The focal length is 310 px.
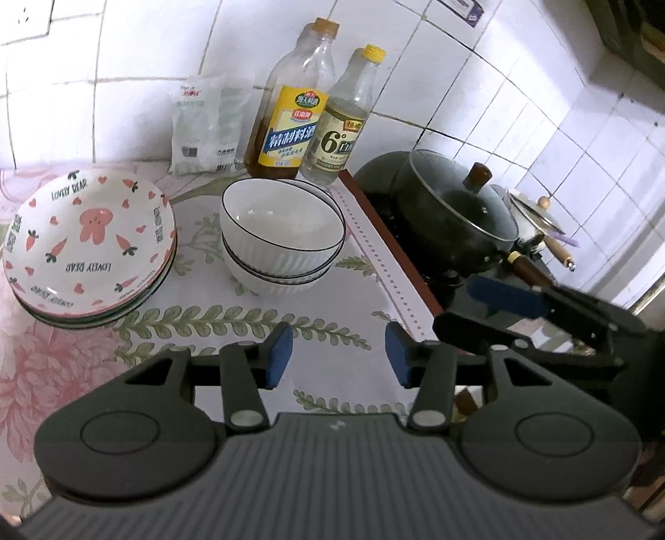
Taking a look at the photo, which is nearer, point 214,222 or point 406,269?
point 214,222

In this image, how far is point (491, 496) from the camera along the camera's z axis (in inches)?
1.39

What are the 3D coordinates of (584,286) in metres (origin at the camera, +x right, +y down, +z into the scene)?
(0.862, 0.100, 0.810)

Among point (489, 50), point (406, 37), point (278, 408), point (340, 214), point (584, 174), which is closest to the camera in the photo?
point (278, 408)

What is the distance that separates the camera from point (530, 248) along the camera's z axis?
77.0 cm

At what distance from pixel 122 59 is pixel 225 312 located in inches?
13.83

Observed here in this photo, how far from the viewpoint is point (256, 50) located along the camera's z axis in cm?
34.8

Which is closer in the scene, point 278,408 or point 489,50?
point 278,408

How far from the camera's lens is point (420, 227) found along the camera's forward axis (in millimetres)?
483

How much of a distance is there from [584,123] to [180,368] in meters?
1.218

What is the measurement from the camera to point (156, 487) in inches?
1.40

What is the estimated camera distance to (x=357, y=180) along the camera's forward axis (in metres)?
0.649

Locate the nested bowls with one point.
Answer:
[283, 239]

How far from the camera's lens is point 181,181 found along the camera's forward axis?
15.48 inches

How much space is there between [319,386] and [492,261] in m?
0.354

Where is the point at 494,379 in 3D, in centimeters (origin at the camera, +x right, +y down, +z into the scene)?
(4.4, 3.4, 7.3)

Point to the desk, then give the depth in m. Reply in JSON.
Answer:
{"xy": [249, 324], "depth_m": 0.303}

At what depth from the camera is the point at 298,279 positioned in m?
0.279

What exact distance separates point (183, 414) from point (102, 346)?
9.62 inches
